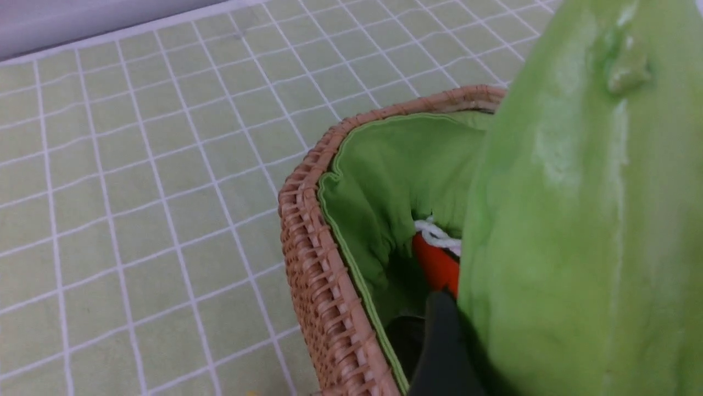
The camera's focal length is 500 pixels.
Of point (x=638, y=44) and point (x=212, y=270), the one sitting further away is point (x=212, y=270).
Ranking point (x=616, y=115) and point (x=69, y=380) by depth, the farther comes out as point (x=69, y=380).
Taking point (x=104, y=369) as the reference, point (x=89, y=96) is farther away by 7.0 in.
From the look of it, point (x=203, y=155) is 17.2 in from the camera.
From point (x=69, y=380) to point (x=616, y=115) it is 13.5 in.
